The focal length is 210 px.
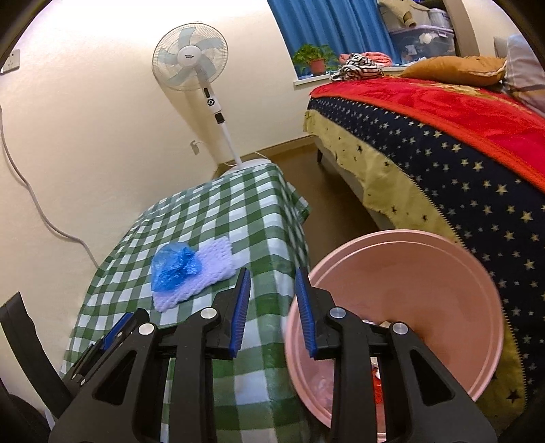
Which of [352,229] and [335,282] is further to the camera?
[352,229]

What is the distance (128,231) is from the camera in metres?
0.531

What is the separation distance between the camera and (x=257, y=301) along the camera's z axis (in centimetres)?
21.6

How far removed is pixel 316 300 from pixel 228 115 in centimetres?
149.5

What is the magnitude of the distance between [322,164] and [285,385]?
120.3 centimetres

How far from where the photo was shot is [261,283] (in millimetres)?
234

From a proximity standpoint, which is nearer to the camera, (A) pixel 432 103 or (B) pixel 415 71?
(A) pixel 432 103

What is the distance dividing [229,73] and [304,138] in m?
0.732

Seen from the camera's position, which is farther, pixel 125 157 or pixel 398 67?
pixel 398 67

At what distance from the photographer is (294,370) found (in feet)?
0.507

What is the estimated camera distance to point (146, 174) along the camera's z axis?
2.283 ft

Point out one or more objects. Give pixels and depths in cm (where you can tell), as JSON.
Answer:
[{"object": "net", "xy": [211, 269]}, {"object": "pink bin", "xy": [392, 233], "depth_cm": 24.1}, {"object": "standing fan", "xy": [191, 58], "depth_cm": 78.6}, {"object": "bed", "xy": [443, 153], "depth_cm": 18.4}, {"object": "bag", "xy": [174, 269], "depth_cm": 26.3}]

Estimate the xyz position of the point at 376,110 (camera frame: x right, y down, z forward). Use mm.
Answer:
(202, -221, 327)

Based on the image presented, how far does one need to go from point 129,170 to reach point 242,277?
0.721m

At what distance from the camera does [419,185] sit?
0.840ft

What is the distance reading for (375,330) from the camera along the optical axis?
2.80 inches

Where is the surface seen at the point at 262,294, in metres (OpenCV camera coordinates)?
(-0.010, 0.077, 0.221)

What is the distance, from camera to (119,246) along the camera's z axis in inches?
18.34
